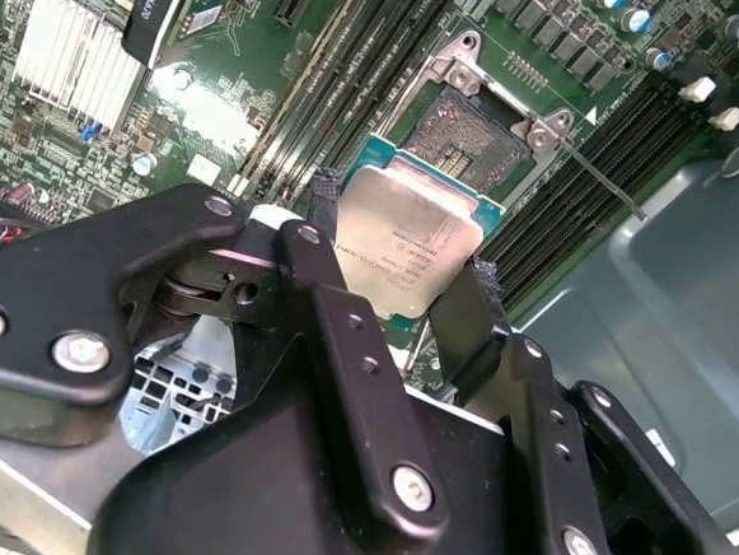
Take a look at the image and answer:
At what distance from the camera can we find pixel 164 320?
3.86 inches

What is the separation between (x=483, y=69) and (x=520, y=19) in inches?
0.92

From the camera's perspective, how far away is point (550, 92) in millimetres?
222

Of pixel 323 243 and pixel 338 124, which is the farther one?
pixel 338 124

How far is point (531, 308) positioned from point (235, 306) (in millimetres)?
214

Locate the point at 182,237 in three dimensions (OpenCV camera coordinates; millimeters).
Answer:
(-33, -7, 89)

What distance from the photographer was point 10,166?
0.779 feet

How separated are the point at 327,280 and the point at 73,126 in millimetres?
197

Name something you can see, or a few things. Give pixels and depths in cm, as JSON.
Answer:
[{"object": "socket", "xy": [471, 130], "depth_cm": 22.8}, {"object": "cpu", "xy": [414, 243], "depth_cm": 14.6}]

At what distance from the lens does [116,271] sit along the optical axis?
2.91 inches

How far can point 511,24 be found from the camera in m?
0.207

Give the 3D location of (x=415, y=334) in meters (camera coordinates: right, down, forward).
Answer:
(0.026, 0.033, 0.294)

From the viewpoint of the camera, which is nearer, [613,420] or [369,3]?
[613,420]

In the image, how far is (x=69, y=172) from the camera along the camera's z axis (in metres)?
0.240

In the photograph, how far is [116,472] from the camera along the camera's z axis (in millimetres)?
60

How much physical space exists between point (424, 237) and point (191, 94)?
5.50 inches

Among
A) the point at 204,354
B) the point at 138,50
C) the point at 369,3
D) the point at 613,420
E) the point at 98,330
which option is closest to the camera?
the point at 98,330

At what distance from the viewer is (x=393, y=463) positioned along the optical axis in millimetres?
63
